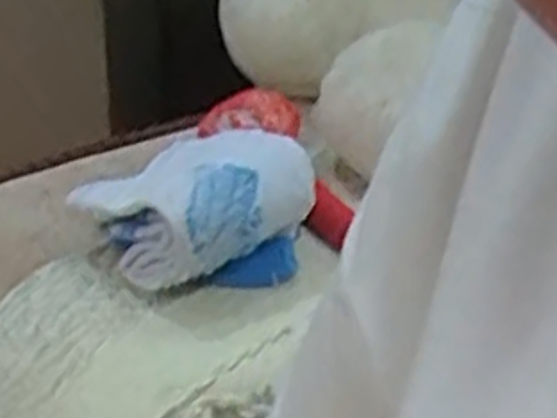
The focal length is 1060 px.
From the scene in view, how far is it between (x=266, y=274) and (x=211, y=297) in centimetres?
3.3

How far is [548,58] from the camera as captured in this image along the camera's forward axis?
0.239 m

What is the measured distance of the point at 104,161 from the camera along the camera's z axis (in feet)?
2.289

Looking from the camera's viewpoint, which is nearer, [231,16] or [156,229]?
[156,229]

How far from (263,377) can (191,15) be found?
1.721ft

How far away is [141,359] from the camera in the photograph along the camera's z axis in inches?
20.36

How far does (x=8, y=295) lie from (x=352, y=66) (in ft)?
0.810

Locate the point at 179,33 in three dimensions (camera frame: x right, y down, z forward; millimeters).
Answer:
(-90, -159, 959)

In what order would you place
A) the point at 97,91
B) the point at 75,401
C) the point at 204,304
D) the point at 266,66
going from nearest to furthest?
the point at 75,401 < the point at 204,304 < the point at 266,66 < the point at 97,91

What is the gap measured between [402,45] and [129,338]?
0.821 ft

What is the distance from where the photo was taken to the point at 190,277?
0.551 metres

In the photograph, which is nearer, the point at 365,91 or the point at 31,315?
the point at 31,315

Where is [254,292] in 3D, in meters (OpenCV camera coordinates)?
(-0.013, 0.044, 0.566)

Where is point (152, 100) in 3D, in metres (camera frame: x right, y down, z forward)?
(-0.115, -0.099, 0.965)

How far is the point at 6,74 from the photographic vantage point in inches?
48.73

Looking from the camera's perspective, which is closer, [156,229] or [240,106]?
[156,229]

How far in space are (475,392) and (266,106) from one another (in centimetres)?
45.5

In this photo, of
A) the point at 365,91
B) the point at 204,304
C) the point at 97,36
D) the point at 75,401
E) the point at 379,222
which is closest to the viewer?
the point at 379,222

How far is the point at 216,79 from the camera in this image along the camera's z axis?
1020 mm

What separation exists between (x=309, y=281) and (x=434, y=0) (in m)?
0.374

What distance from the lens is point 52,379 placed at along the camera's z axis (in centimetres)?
52.3

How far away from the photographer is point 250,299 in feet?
1.845

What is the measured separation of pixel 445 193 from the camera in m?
0.259
